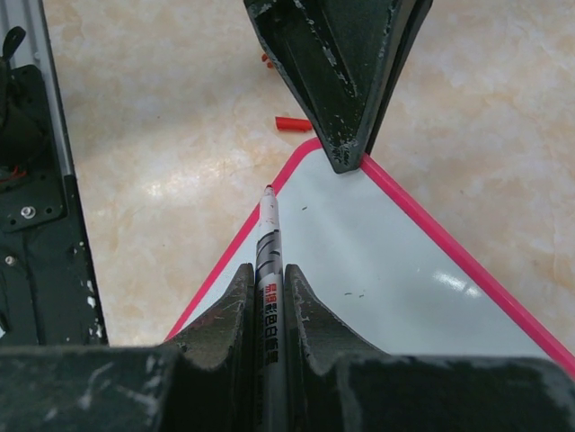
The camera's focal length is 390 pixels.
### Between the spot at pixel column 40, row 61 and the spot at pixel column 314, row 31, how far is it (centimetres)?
around 45.4 centimetres

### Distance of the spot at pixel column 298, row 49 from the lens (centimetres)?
around 17.2 centimetres

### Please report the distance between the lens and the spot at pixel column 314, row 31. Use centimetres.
around 16.3 centimetres

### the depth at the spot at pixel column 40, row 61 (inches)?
around 18.6 inches

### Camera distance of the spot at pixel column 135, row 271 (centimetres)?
around 40.7 centimetres

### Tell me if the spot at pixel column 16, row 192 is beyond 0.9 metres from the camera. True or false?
false

